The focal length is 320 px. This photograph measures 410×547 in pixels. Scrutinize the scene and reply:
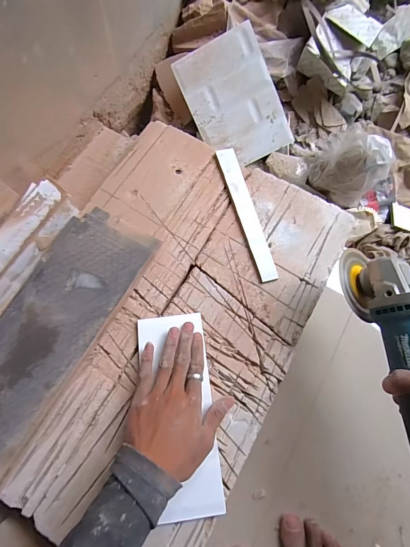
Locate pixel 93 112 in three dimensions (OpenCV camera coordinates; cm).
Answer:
(-21.3, -30.8, 61.3)

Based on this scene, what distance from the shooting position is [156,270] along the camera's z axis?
49.4 cm

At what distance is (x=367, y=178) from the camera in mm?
606

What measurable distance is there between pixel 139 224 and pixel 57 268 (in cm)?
13.9

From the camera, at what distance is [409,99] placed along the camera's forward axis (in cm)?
66.0

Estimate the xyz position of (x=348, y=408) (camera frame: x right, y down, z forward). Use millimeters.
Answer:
(231, 218, 514)

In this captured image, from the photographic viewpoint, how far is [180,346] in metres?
0.433

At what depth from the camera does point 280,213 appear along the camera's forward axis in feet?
1.734

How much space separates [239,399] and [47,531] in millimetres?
280

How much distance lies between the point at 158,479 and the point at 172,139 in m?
0.510

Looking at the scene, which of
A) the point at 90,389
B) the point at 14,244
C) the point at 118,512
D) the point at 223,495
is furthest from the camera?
the point at 14,244

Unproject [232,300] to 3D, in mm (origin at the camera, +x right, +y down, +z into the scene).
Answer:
(42, 41, 484)

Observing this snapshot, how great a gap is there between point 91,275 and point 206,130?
41.3cm

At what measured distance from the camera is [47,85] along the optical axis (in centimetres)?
49.0

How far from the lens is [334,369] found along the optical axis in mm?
526

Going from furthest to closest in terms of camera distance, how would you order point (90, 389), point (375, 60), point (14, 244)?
1. point (375, 60)
2. point (14, 244)
3. point (90, 389)

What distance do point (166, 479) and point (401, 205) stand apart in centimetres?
67.0

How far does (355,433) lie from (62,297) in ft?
1.620

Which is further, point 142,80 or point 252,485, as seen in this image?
point 142,80

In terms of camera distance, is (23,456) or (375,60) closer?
(23,456)

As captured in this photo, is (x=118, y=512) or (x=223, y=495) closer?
(x=118, y=512)

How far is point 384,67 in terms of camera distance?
2.226 ft

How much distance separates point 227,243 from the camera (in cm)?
51.3
